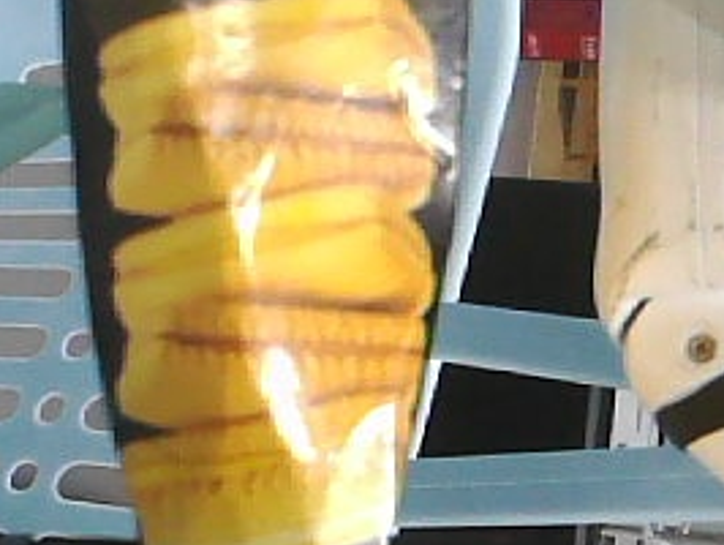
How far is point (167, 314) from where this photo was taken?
0.088 meters

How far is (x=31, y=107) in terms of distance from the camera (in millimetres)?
195

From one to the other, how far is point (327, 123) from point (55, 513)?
25.7cm

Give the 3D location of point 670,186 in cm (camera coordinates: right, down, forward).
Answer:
(4.6, -1.3, 20.4)

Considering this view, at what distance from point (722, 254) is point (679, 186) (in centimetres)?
1.2

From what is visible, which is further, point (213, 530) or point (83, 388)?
point (83, 388)

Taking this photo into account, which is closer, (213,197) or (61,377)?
(213,197)

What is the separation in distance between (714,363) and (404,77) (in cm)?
12.2

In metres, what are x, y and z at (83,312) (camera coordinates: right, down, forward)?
(-0.071, 0.010, 0.339)

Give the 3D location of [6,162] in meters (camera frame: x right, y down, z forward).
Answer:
(-0.052, -0.016, 0.192)

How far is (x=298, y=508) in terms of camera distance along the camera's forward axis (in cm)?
9.1

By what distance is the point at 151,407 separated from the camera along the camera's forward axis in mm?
89

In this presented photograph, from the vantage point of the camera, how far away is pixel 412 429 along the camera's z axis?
0.320 feet

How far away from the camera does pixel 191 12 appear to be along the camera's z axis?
85mm

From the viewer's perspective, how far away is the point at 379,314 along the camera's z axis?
0.301ft

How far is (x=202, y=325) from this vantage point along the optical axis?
87 mm

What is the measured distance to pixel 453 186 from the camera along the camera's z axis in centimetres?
9.4

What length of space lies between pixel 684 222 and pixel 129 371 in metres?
0.130

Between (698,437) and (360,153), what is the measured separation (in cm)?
12.8
